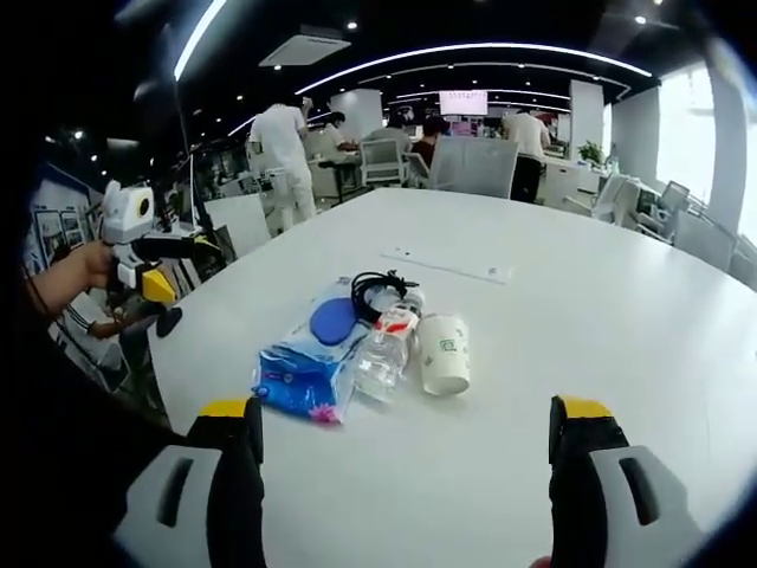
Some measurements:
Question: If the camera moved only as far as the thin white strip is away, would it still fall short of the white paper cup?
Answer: No.

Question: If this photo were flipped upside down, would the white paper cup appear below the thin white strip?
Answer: No.

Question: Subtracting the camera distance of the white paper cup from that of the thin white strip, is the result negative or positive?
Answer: Positive.

